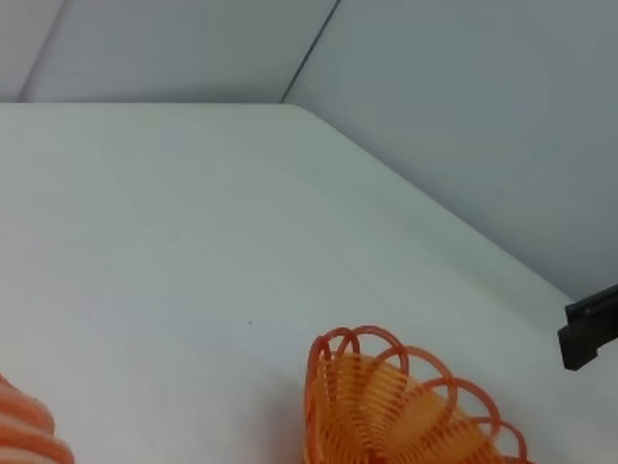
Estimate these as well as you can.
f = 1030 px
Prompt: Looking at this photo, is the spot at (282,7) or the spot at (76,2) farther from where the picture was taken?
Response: The spot at (282,7)

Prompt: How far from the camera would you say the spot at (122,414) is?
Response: 437 millimeters

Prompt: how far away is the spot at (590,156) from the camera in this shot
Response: 898 millimeters

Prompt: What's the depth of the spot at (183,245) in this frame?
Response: 600 millimeters

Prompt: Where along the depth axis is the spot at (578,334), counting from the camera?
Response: 503 millimeters

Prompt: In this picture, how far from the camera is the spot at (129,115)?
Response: 737 millimeters

